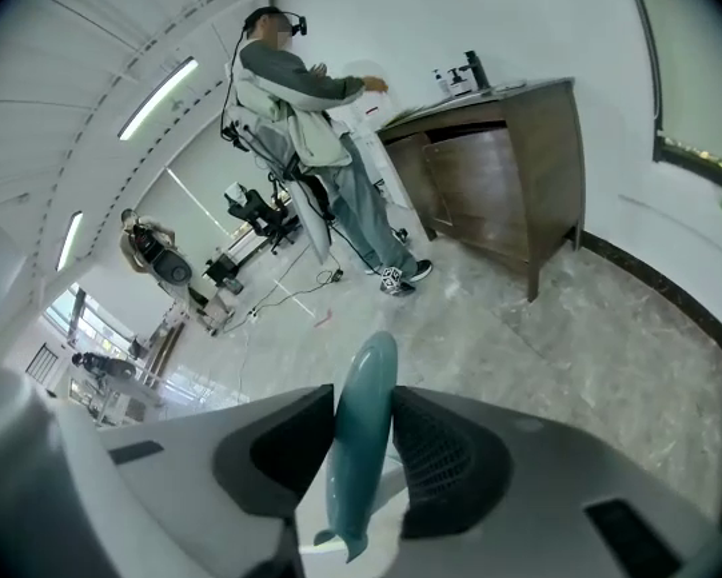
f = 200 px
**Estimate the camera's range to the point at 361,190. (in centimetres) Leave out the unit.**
86.8

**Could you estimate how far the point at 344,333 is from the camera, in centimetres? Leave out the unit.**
120.2

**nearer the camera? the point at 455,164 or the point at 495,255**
point at 455,164

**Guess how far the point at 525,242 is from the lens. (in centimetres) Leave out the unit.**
58.2

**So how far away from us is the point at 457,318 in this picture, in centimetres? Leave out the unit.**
88.4

